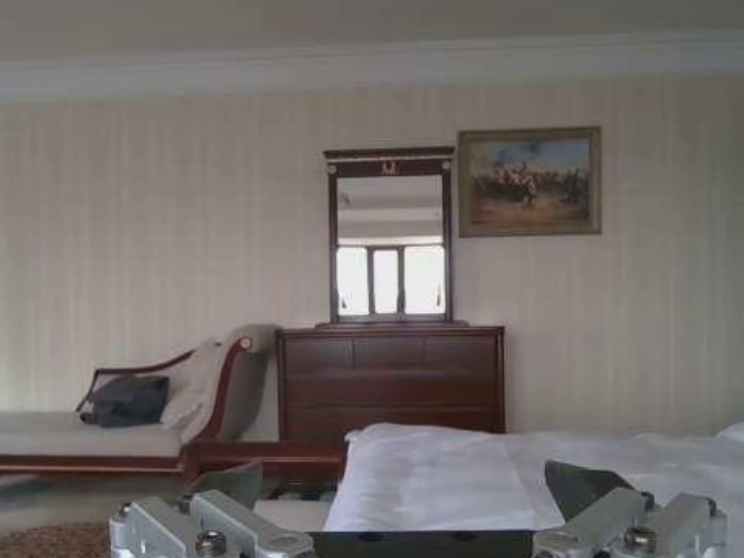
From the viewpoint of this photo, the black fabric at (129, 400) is 3254 mm away.
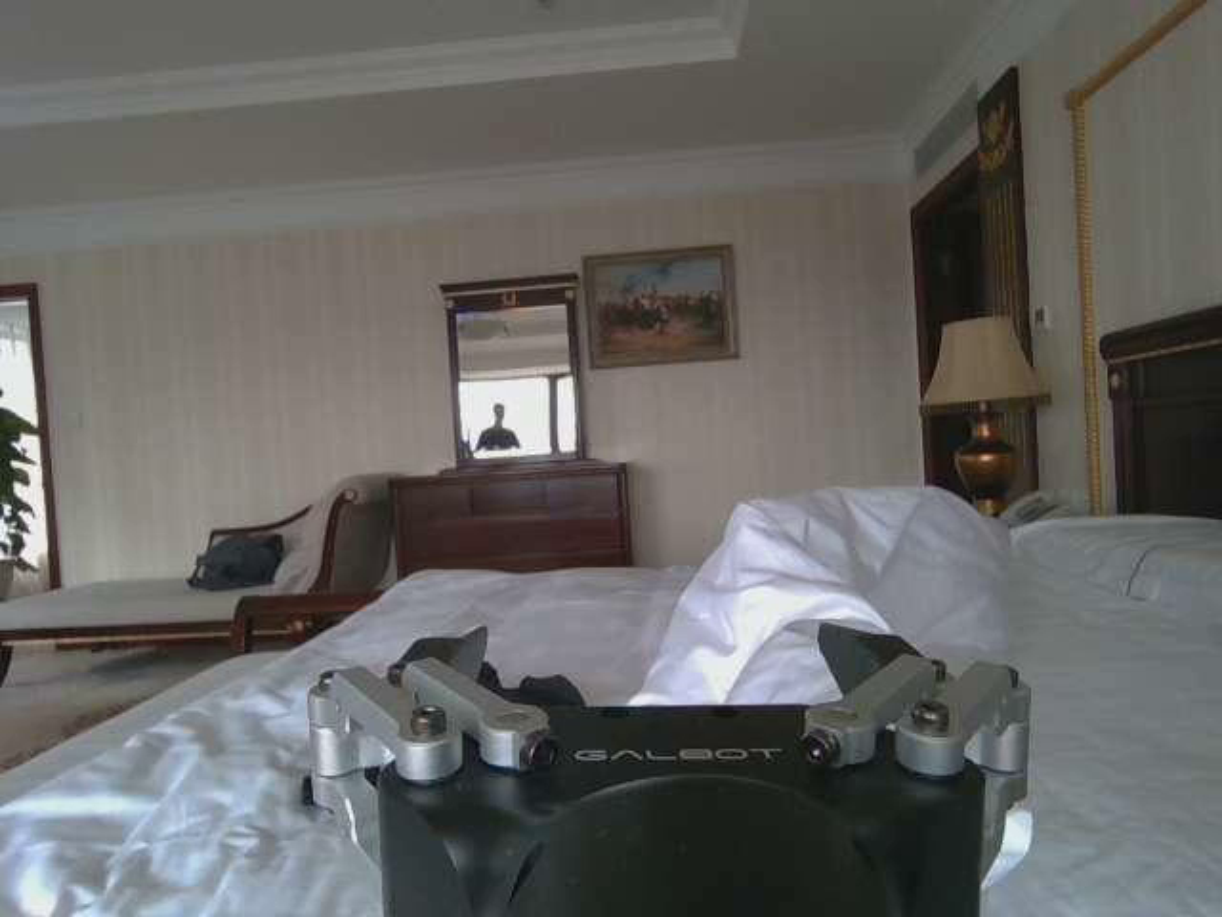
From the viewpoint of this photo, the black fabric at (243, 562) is 3608 mm away.
